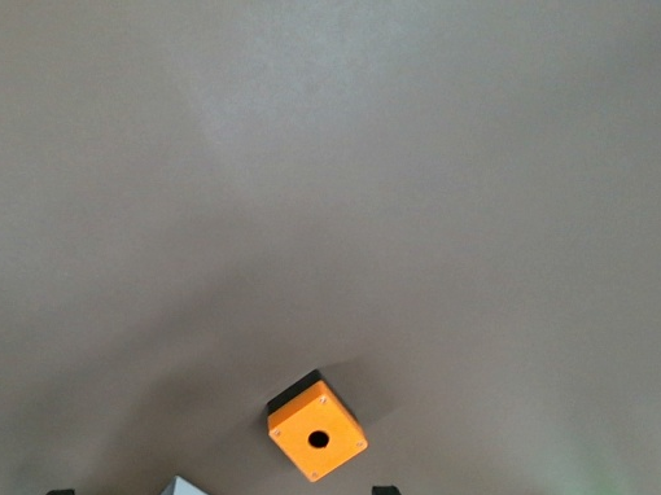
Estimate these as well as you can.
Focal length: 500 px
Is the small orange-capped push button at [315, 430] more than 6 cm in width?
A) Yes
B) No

A

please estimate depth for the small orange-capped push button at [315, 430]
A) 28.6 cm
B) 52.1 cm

B

